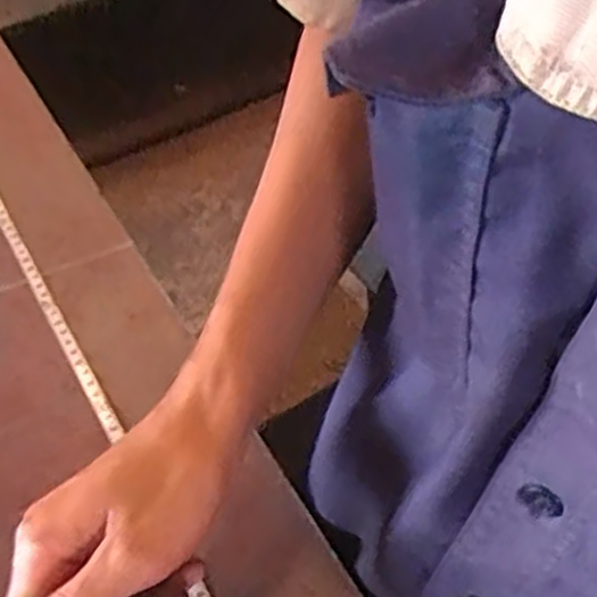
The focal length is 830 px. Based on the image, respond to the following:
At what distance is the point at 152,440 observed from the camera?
12.95 inches

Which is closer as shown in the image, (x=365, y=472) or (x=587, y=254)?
(x=587, y=254)

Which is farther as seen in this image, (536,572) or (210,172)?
(210,172)

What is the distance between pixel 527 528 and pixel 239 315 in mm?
149

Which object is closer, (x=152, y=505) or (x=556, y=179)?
(x=556, y=179)

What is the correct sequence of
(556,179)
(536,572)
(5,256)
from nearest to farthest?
(556,179), (536,572), (5,256)

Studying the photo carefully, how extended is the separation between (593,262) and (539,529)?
0.341 ft

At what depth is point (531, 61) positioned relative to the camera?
0.610 ft

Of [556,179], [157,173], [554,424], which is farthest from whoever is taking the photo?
[157,173]

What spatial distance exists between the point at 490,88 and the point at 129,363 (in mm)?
357

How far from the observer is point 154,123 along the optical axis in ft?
6.930

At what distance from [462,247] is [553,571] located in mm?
124

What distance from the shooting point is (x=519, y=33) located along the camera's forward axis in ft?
0.622

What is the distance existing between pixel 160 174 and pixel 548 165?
197.4 centimetres

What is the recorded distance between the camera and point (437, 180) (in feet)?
0.731

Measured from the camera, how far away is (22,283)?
22.46 inches

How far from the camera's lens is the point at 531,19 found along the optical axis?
7.37 inches

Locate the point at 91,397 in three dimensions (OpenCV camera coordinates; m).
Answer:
(-0.123, 0.060, 0.490)

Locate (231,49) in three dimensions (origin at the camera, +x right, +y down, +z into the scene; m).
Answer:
(-0.172, -0.626, 2.268)

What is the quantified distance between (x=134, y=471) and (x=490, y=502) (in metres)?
0.136

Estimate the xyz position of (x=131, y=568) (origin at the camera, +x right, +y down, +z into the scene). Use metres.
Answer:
(-0.062, 0.100, 0.298)

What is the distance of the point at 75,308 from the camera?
0.549 m

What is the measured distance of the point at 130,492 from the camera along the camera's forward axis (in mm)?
313
